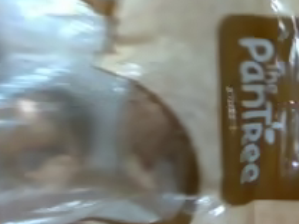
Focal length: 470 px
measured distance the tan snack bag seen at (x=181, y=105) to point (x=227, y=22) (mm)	35
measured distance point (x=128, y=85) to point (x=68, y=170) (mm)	42
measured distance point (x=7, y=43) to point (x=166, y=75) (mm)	68
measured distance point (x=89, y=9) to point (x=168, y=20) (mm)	37
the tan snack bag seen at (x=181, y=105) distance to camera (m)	0.174
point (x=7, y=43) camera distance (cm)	19.5
